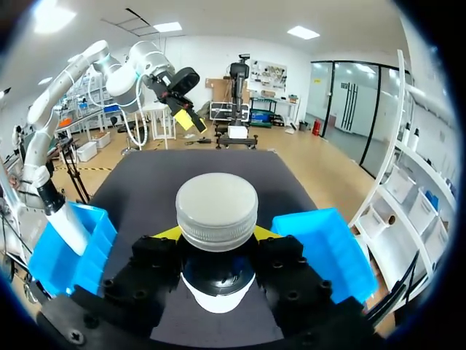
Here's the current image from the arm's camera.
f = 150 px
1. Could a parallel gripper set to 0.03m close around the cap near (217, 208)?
no
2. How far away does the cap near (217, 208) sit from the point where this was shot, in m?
0.074m from the camera.
